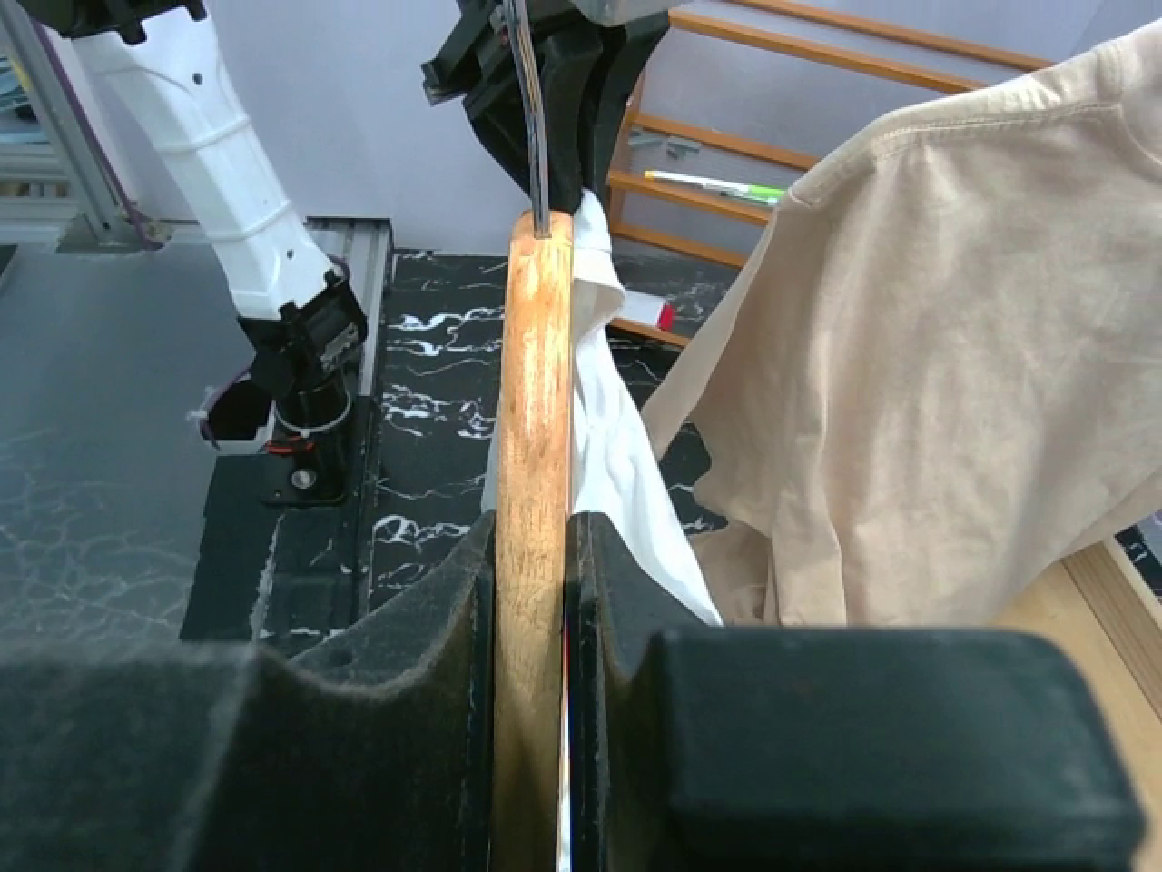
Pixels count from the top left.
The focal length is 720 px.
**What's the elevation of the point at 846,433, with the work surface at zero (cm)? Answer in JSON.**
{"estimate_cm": 22.7}

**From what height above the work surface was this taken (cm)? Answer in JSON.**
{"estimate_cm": 50.6}

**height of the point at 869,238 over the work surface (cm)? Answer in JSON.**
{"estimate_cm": 33.5}

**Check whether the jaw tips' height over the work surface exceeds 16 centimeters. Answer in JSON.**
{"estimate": true}

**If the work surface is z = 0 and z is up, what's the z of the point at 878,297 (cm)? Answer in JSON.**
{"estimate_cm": 30.5}

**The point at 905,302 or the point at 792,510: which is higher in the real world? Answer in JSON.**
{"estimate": "point at 905,302"}

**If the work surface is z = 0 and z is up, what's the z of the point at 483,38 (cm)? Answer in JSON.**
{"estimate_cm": 39.5}

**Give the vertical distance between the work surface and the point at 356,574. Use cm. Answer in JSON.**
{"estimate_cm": 0.0}

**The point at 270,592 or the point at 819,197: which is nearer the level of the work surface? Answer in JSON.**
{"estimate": "point at 270,592"}

